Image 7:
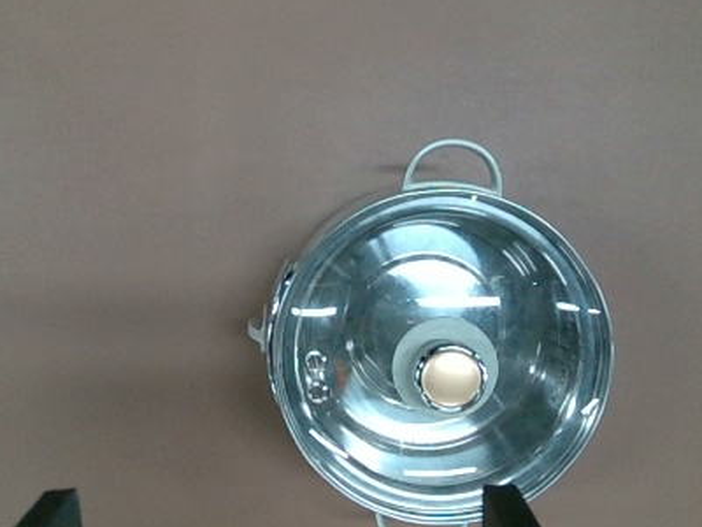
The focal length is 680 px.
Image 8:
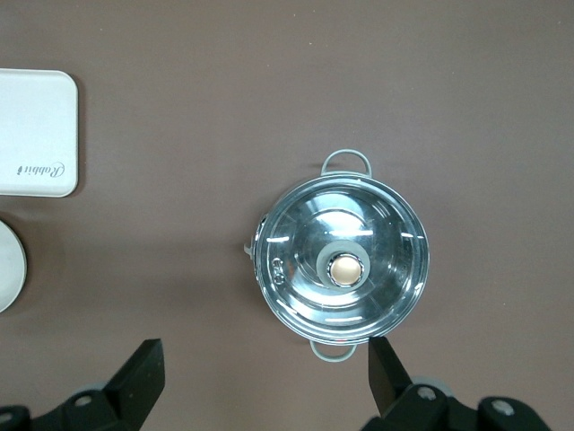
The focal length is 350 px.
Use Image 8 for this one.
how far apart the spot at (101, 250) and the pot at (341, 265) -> Just about 0.453 meters.
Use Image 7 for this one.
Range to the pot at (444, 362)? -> Roughly 0.437 meters from the viewpoint.
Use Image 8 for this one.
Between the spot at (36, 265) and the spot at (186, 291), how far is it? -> That's roughly 0.286 meters.
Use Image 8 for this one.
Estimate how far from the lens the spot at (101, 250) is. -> It's about 0.631 meters away.
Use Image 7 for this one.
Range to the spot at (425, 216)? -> 0.513 meters, roughly.
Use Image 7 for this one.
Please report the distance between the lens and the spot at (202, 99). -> Its depth is about 0.601 meters.
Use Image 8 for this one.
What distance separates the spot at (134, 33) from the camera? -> Roughly 0.600 meters.
